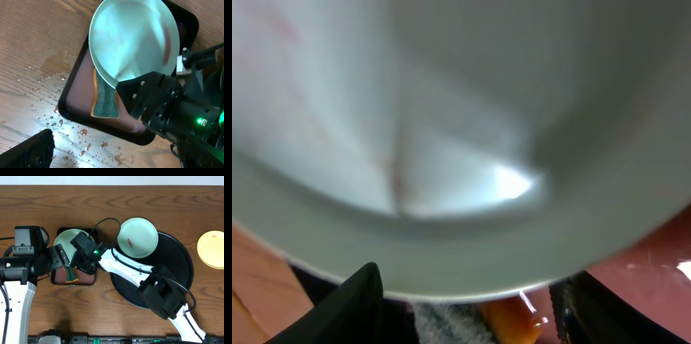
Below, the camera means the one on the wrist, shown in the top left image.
The small reddish-brown tray at <80, 93> — depth? Answer: The depth is 29 cm.
How far does pixel <48, 24> lie from the point of view of this shot? Answer: I'd estimate 28 cm.
Checking: how far is pixel <105, 150> from my camera right now? Answer: Somewhere near 31 cm.
In terms of distance from the camera, does pixel <193, 142> exceed pixel <42, 22>? Answer: no
Which is nearest the camera out of pixel <161, 80> and pixel <8, 17>? Answer: That would be pixel <161, 80>.
From the viewpoint of this shot, is the sponge at <104, 101> under 48 cm away? Answer: yes
